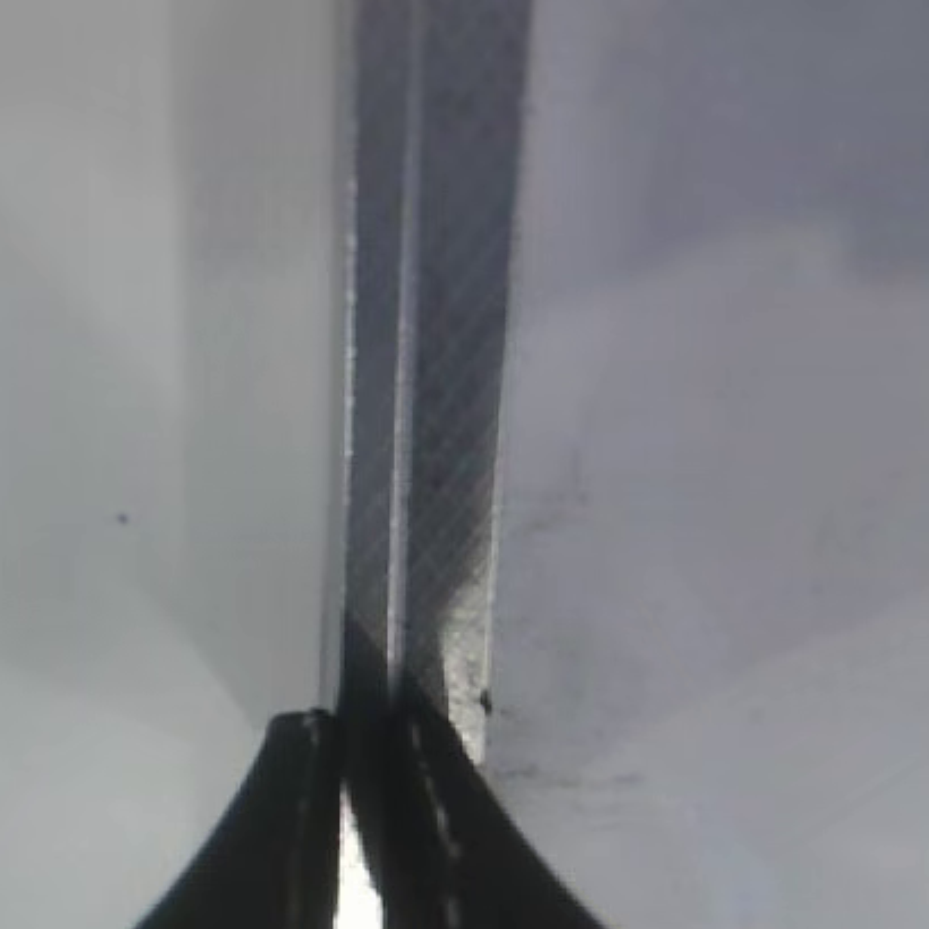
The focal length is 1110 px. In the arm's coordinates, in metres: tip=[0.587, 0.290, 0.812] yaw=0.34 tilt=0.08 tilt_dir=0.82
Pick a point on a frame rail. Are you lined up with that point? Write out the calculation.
Frame rail: at (431, 452)
Spot straight below the gripper: (359, 790)
Offset right in the image ≈ 0.007 m
Offset up in the image ≈ 0.041 m
Image right, in the arm's axes = (cos(yaw), sin(yaw)) = (cos(0.34), sin(0.34)) = (0.943, 0.333)
Image up, in the arm's axes = (-sin(yaw), cos(yaw)) = (-0.333, 0.943)
Move = offset right × image right + offset up × image up = 0.007 × (0.943, 0.333) + 0.041 × (-0.333, 0.943) = (-0.007, 0.041) m
Target = tip + move = (0.587, 0.290) + (-0.007, 0.041) = (0.580, 0.331) m
Distance to move = √((-0.007)² + 0.041²) = 0.042 m
Lined up (within 0.02 m)? 0.042 ≥ 0.02, so no
